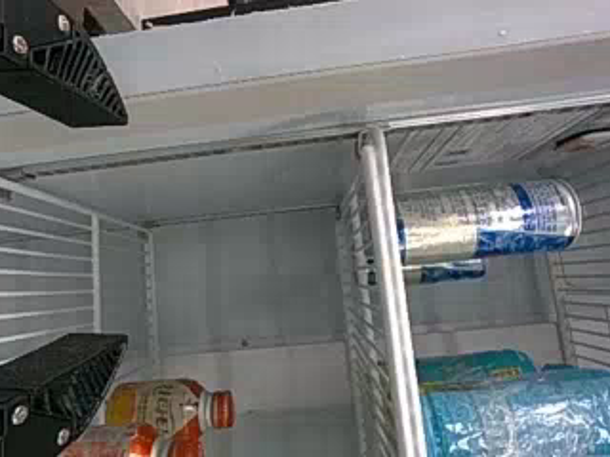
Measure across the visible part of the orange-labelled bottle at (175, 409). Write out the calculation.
Real size: about 13.2 cm
Edges: (107, 409), (233, 409)
Size in pixels = 233 - 107 = 126 px
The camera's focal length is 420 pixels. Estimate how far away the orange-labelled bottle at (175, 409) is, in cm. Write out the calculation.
Depth = focal length * real size / size in pixels = 420 * 13.2 / 126 = 44.0 cm
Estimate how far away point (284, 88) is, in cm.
23.4
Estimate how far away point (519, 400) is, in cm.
28.2
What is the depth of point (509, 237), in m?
0.279
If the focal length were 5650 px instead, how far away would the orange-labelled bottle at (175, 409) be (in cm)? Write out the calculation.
Depth = focal length * real size / size in pixels = 5650 * 13.2 / 126 = 591.9 cm
